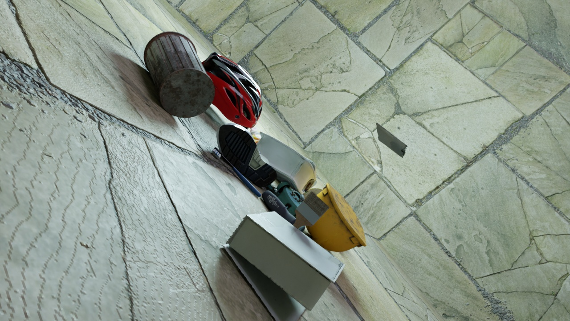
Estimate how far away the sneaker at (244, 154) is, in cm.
106.9
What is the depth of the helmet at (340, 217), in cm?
116.9
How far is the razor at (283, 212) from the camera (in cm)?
100.2
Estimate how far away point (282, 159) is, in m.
1.174
